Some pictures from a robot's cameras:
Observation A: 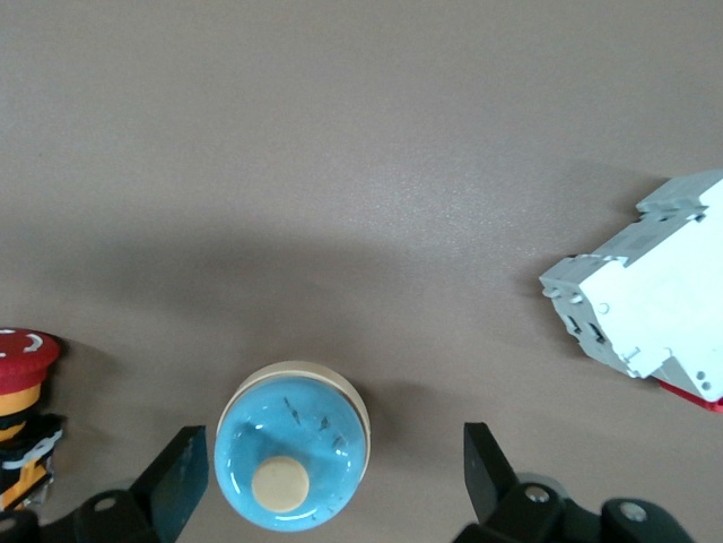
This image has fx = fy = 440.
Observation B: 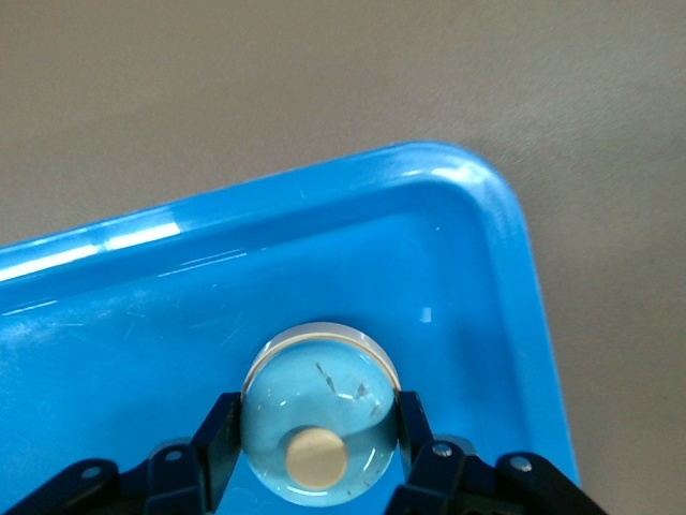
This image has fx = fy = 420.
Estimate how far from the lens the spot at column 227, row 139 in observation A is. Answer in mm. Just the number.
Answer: 180
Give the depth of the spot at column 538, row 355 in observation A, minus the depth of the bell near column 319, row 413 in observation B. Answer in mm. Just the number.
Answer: 55
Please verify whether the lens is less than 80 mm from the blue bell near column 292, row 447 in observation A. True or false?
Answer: false
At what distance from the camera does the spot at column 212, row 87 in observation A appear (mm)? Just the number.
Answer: 178
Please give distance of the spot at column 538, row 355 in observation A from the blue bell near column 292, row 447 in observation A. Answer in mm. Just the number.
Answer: 110
